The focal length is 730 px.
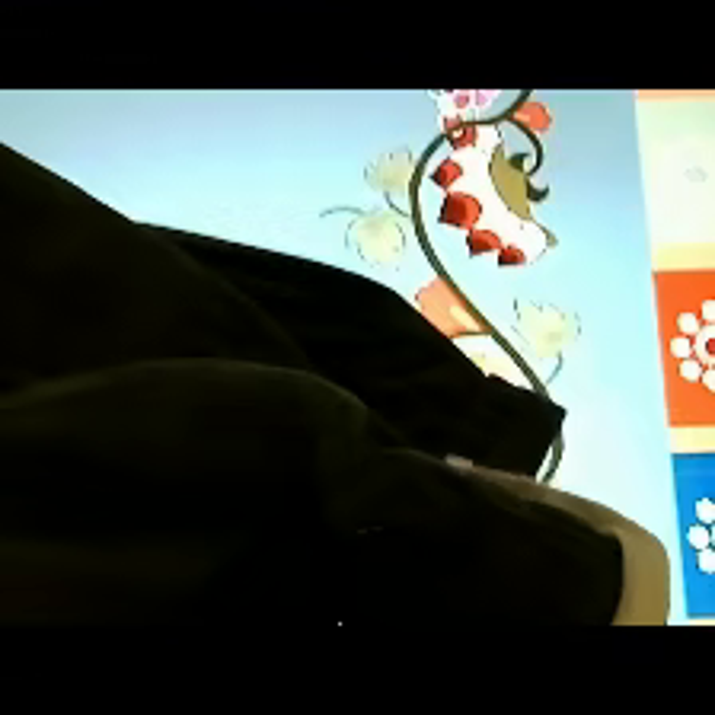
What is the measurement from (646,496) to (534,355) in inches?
4.74

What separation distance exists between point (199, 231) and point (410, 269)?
149 millimetres

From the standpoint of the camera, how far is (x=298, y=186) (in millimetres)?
518

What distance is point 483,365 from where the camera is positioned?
0.50 meters

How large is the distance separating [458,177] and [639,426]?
0.21m

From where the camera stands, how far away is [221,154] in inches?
20.47

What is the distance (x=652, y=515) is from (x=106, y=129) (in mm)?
463

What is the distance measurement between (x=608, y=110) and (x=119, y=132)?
0.35 m

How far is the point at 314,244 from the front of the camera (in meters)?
0.51

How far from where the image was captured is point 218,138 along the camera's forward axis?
52.2cm

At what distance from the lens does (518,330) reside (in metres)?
0.51

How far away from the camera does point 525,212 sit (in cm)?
51.9

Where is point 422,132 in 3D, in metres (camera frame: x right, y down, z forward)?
(0.080, -0.189, 0.526)

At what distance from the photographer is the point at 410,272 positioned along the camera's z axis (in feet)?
1.68

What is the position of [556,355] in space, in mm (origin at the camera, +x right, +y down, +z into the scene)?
(169, -27, 506)

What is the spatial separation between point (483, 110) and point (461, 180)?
0.06 m

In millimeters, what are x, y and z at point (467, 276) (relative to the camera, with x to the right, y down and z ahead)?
(109, -83, 511)

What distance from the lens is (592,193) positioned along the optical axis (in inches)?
20.58
